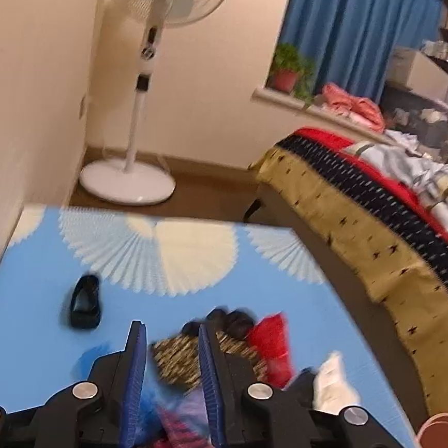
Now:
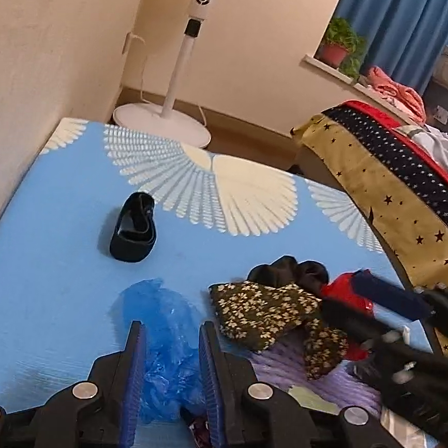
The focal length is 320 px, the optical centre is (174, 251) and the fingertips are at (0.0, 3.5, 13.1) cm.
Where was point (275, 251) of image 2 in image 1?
[210, 305]
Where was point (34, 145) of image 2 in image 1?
[1, 241]
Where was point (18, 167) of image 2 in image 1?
out of view
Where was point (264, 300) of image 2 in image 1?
[191, 351]
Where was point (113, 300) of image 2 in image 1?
[73, 363]
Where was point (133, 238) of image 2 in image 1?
[84, 313]
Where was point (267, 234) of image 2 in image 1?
[205, 288]
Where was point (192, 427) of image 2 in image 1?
out of view
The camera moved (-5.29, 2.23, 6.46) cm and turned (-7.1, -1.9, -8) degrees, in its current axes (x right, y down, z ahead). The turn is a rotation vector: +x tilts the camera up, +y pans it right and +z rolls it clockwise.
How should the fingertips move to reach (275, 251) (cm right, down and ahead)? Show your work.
Same point in image 1: (210, 305)
Lens distortion: small
Corrected for the turn = (210, 305) rotated by (7.1, 1.9, 8) degrees = (215, 270)
Disparity in x = 215 - 275 = -60 px
Pixels from centre = 215 - 174 = 41 px
Depth = (focal length * move right - pixels from centre * move ahead) / disparity = (320 * (-5.29) - 41 * 6.46) / (-60) = (-1692.8 - 264.86) / (-60) = -1957.66 / (-60) = 32.6 cm
Right of the camera ≈ 10.8 cm
Down from the camera ≈ 0.0 cm
From the fingertips = (right, down, depth) - fingertips = (10.8, 0.0, 32.6) - (0.0, 3.5, 13.1) = (10.8, -3.5, 19.5) cm
Would the fingertips close on that exact spot? no
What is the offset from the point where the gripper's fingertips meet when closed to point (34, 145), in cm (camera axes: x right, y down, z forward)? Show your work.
Same point in image 1: (1, 241)
Lens distortion: too large to triangulate
Depth by eye ≈ 28.9 cm
Right of the camera ≈ -14.1 cm
Down from the camera ≈ -10.8 cm
From the fingertips = (right, down, depth) - fingertips = (-14.1, -10.8, 28.9) - (0.0, 3.5, 13.1) = (-14.1, -14.3, 15.8) cm
Would the fingertips close on that exact spot? no
